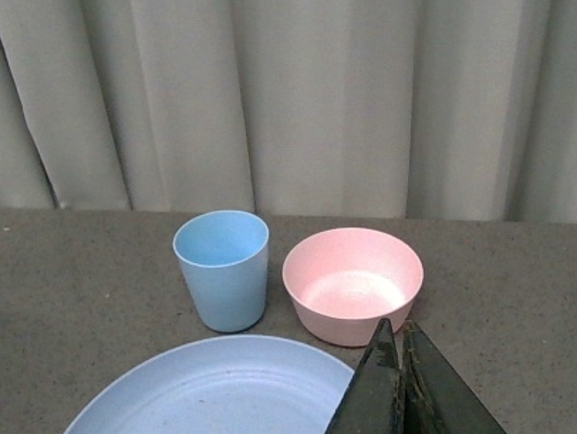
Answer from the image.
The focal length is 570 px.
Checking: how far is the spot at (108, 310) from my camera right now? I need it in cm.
approximately 52.7 cm
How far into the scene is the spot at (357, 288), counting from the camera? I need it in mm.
approximately 528 mm
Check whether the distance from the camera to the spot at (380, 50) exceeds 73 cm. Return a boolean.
false
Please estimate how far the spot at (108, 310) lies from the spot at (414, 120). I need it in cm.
approximately 35.6 cm
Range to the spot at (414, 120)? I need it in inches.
approximately 23.3 in
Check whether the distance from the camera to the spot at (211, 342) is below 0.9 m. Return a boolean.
true
